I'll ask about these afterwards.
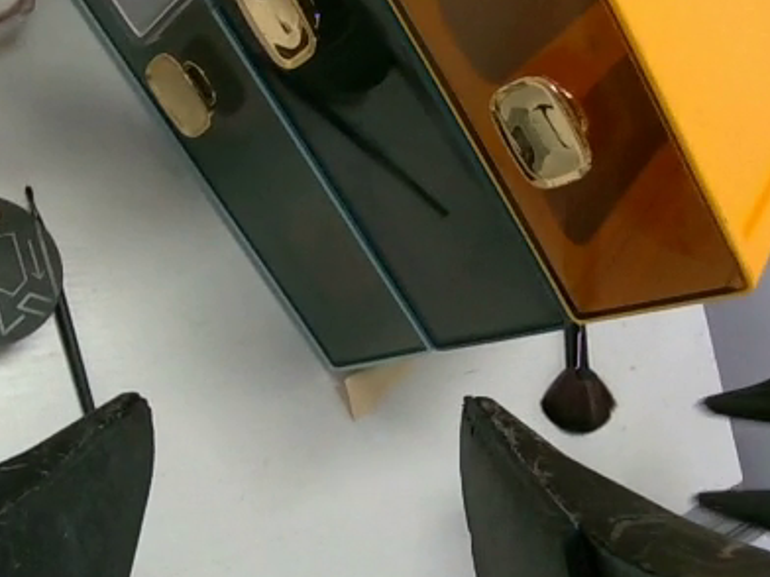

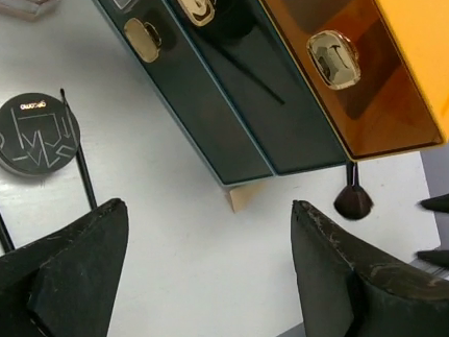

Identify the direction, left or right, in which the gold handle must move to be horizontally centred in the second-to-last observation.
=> left
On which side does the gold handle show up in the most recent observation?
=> right
